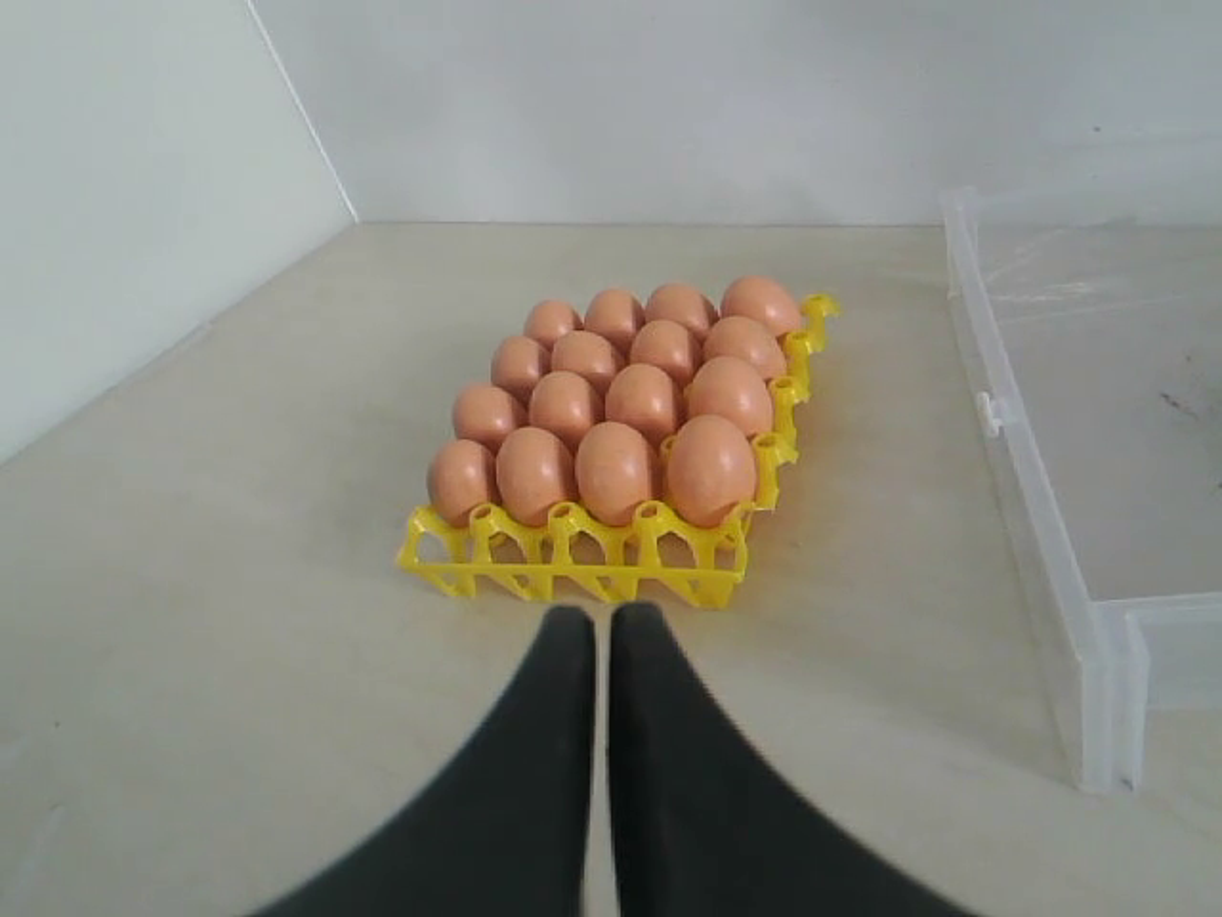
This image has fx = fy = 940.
How wide does the brown egg @ <711, 467> measure?
Answer: 4.3 centimeters.
Give the 3D distance separating the yellow tray @ <694, 562> and the brown egg @ <711, 467>.
Answer: 5.4 centimeters.
If I'm looking through this camera, how far away is the yellow tray?
Answer: 47.0 centimeters.
